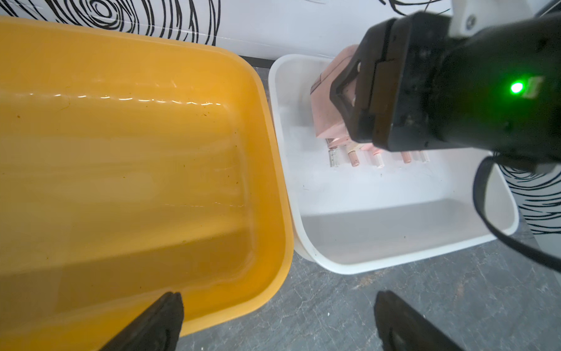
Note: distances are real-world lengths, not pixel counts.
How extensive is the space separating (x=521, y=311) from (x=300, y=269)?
1.264ft

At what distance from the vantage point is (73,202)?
0.642ft

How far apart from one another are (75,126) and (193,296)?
0.681 ft

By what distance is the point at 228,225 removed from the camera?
0.767 feet

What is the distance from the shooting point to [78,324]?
16.6cm

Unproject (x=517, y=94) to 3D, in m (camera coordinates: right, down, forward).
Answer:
(0.094, -0.030, 0.085)

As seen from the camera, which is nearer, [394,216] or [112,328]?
[112,328]

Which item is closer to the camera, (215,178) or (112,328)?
(112,328)

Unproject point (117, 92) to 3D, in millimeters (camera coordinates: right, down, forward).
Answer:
(-185, -88, 236)

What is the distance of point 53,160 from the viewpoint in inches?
7.96

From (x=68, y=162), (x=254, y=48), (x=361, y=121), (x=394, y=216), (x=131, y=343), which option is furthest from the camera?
(x=254, y=48)

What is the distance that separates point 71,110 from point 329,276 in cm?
34.0

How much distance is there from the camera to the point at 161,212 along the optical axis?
0.711 ft

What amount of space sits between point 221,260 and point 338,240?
0.149 m

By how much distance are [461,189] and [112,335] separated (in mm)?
491

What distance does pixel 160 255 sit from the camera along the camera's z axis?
0.203 meters

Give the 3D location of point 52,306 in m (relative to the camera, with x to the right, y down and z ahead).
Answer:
(-0.190, 0.102, 0.166)

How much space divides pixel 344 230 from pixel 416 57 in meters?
0.212

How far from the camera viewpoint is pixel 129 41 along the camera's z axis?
202mm

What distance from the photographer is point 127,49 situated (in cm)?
20.6

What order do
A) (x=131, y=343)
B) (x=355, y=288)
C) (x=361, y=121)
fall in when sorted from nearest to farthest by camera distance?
(x=131, y=343) → (x=361, y=121) → (x=355, y=288)

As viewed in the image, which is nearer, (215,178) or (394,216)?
(215,178)

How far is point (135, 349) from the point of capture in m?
0.065
